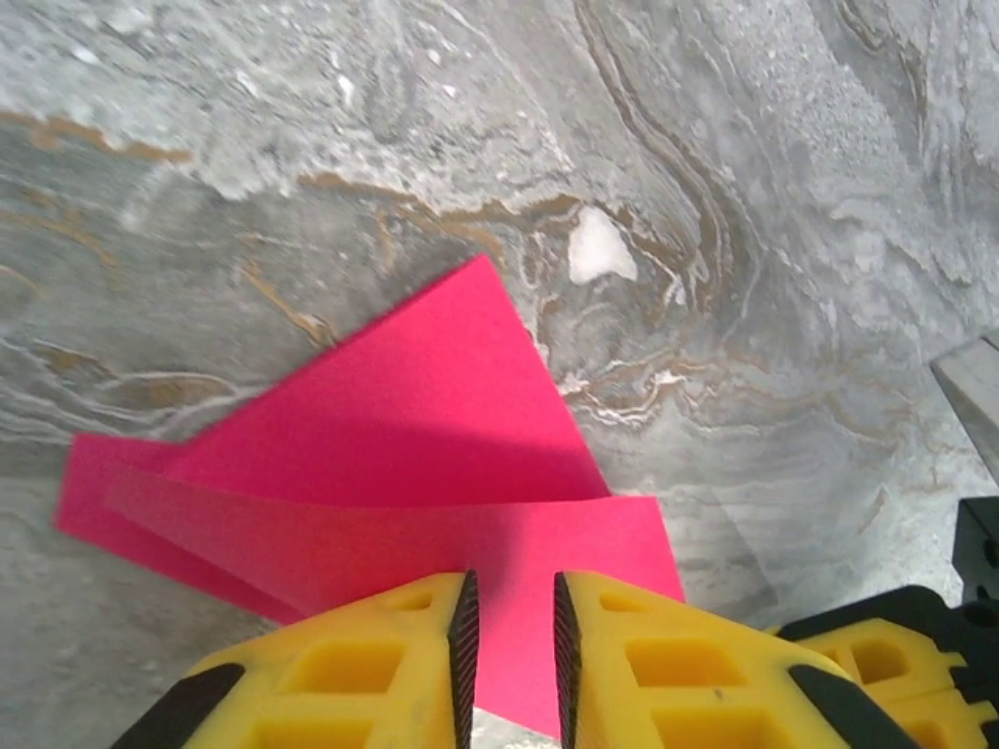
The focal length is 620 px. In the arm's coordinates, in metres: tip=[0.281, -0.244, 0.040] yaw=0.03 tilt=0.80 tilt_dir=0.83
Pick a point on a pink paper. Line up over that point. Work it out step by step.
Pink paper: at (320, 557)
Going straight down, the gripper lands at: (431, 572)
Gap right in the picture ≈ -0.024 m
Gap up in the picture ≈ 0.007 m
Picture right, in the arm's axes = (cos(yaw), sin(yaw)) = (cos(0.03), sin(0.03)) = (1.000, 0.030)
Picture up, in the arm's axes = (-sin(yaw), cos(yaw)) = (-0.030, 1.000)
Move = gap right * picture right + gap up * picture up = -0.024 * (1.000, 0.030) + 0.007 * (-0.030, 1.000) = (-0.024, 0.006) m
Goal = tip + move = (0.281, -0.244) + (-0.024, 0.006) = (0.257, -0.238) m
Distance to move = sqrt((-0.024)^2 + 0.006^2) = 0.025 m
Lined up already (within 0.02 m)? 0.025 >= 0.02, so no
